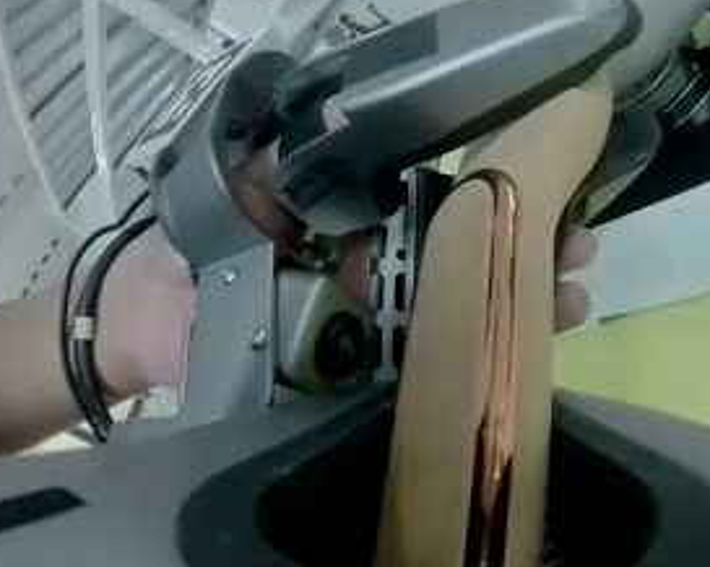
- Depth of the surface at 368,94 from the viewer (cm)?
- 9.4 centimetres
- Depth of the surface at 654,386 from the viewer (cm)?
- 19.8 centimetres
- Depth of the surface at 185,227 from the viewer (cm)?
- 12.0 centimetres
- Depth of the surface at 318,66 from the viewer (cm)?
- 11.3 centimetres
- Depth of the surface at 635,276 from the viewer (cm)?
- 17.8 centimetres
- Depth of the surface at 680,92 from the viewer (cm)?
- 14.5 centimetres
